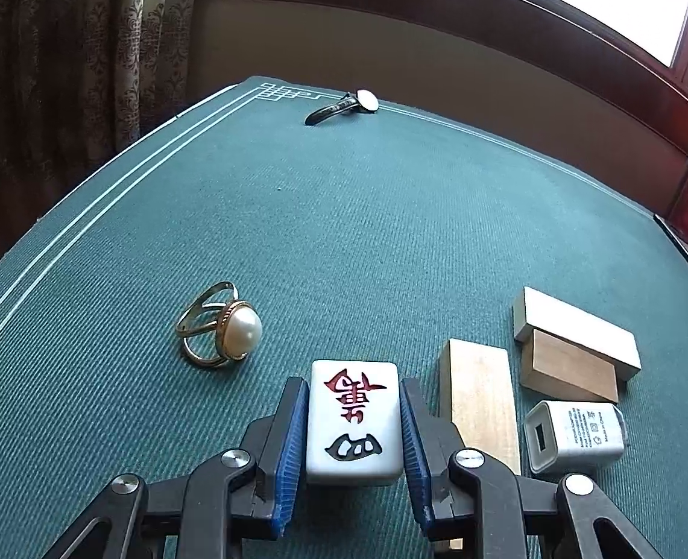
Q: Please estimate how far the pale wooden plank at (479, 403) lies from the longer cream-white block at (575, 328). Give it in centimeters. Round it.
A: Best guess: 9cm.
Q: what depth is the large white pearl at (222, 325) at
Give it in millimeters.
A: 132mm or so.
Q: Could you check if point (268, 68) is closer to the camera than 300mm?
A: No
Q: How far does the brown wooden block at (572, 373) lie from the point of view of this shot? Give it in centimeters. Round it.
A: I'd say 16cm.
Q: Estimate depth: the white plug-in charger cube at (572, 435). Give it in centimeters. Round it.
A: Estimated at 12cm.
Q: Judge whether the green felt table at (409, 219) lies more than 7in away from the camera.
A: Yes
